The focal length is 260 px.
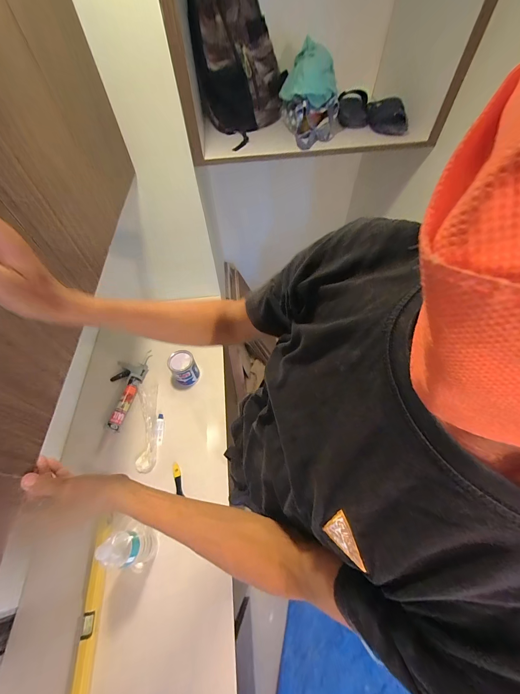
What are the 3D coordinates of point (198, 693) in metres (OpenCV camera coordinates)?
(-0.172, 0.965, 0.732)

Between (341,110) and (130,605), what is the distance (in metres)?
2.044

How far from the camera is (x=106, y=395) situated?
1067mm

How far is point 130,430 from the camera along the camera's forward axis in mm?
1008

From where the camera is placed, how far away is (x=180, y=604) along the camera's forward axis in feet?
2.536

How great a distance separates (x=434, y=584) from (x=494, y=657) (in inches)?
1.46

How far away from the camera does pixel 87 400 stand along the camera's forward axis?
1.024 metres

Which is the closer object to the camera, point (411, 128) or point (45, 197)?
point (45, 197)

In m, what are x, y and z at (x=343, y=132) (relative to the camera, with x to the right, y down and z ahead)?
(0.345, -0.883, 1.082)

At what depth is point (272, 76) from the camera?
1200 millimetres

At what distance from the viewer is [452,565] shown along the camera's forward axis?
0.149 m

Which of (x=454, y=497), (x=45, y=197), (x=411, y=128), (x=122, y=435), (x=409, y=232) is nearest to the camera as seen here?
(x=454, y=497)

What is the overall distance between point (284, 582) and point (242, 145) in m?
1.309

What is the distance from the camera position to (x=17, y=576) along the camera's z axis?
0.760m

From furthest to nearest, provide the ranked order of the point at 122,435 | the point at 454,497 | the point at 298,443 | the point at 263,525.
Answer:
the point at 122,435
the point at 263,525
the point at 298,443
the point at 454,497

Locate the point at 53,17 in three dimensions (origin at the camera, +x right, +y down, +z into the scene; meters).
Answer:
(-0.344, -0.547, 0.436)

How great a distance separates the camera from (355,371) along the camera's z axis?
19.5 centimetres

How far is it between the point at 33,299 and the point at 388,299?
319 millimetres

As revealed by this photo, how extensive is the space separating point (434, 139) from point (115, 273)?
142.7 cm

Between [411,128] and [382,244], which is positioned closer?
[382,244]

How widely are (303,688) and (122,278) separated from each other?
2014 millimetres

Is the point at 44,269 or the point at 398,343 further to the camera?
the point at 44,269

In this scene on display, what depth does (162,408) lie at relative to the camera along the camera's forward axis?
102.5 centimetres
